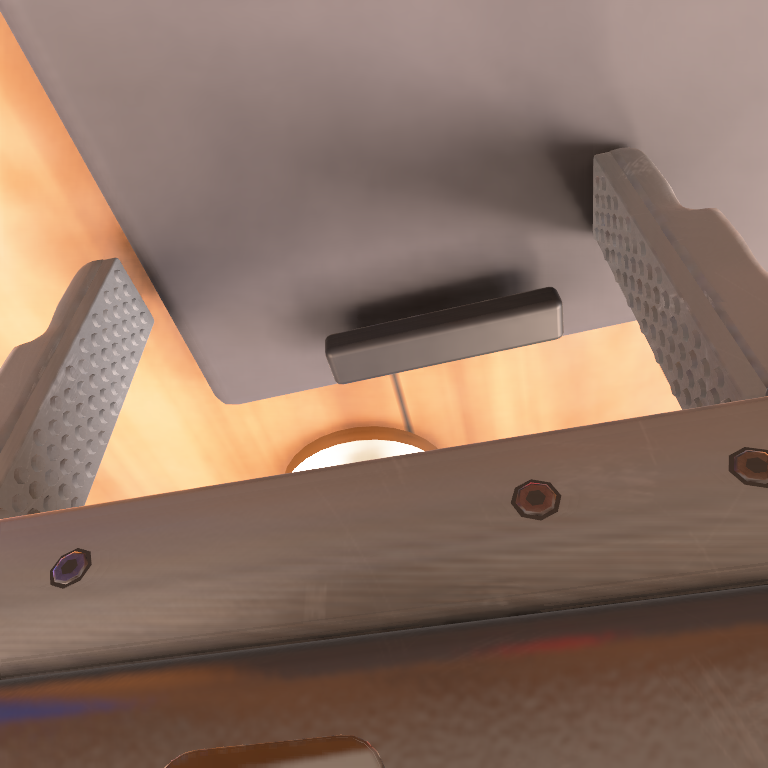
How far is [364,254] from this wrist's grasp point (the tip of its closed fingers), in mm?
4

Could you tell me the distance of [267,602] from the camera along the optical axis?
0.202 ft

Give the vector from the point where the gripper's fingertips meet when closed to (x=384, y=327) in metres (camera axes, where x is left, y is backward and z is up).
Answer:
(-0.007, -0.002, -0.019)

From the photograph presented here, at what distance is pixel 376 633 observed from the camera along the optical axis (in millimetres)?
59

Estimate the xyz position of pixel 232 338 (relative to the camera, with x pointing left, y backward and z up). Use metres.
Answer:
(0.039, -0.163, 0.012)

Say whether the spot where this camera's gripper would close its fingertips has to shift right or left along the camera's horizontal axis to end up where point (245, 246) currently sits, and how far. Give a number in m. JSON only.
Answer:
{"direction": "left", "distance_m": 0.025}

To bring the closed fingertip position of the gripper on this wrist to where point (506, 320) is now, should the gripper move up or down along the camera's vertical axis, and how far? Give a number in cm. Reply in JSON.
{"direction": "down", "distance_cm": 1.8}

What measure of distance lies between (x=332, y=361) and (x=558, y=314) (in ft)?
0.177

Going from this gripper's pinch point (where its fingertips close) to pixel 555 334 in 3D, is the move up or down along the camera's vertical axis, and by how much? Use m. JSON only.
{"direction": "down", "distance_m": 0.021}

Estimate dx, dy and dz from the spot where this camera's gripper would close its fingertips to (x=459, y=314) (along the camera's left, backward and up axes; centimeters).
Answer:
(-2.5, 0.1, -1.7)

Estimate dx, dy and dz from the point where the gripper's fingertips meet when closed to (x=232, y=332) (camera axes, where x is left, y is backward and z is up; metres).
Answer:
(0.031, -0.011, -0.020)

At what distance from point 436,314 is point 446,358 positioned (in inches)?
0.43

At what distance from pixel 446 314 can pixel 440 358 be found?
11 mm

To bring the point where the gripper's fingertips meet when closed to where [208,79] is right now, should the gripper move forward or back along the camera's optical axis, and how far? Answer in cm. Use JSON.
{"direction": "back", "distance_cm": 2.9}

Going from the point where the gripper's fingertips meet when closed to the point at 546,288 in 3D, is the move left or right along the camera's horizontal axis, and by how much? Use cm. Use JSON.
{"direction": "right", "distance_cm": 4.5}

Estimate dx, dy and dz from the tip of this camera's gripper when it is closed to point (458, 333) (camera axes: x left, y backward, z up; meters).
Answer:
(-0.024, 0.001, -0.021)

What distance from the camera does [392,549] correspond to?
63 millimetres

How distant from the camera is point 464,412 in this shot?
209 mm

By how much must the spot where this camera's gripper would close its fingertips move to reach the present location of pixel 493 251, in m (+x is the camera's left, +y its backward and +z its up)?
(-0.033, -0.001, -0.001)

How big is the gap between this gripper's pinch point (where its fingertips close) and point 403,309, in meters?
0.021
